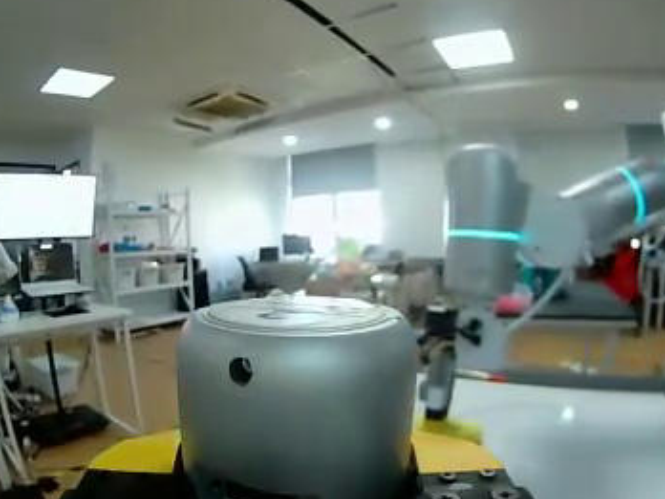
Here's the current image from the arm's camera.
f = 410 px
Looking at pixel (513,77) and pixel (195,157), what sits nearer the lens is pixel (513,77).
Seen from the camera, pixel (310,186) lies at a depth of 20.5 ft.
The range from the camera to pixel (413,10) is 8.1 ft.
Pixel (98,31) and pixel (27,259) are 5.7 ft apart.
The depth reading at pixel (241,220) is 20.3 ft.
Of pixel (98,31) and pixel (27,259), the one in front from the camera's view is pixel (27,259).
